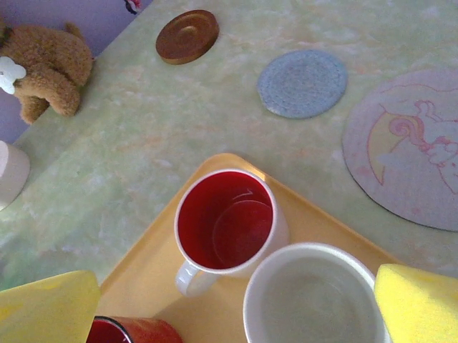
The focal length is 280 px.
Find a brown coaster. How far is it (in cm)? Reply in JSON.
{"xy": [188, 36], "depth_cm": 45.2}
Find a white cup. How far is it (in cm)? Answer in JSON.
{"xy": [231, 224], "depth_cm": 29.1}
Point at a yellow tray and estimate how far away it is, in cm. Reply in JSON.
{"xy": [139, 289], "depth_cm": 30.1}
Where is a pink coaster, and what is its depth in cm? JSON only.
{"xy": [401, 135], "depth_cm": 28.3}
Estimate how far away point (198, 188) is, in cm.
24.1
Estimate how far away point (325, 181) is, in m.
0.290
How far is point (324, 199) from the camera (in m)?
0.283
